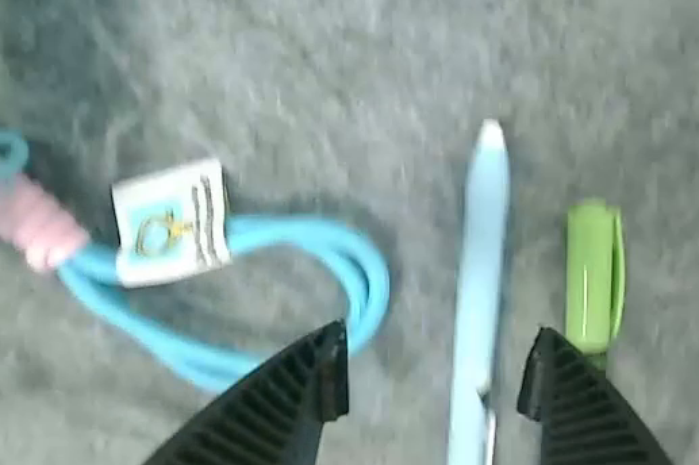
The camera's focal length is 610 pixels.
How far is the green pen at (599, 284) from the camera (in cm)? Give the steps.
Physical size ≈ 1.6 cm
Endpoints: (566, 283), (625, 285)
Apparent size = √((625 − 566)² + (285 − 283)²) = 59 px
Distance = focal length × physical size ÷ apparent size = 610 × 1.6 ÷ 59 = 16.5 cm
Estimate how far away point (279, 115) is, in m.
0.162
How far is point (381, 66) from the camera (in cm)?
16.1
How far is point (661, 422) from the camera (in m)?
0.189
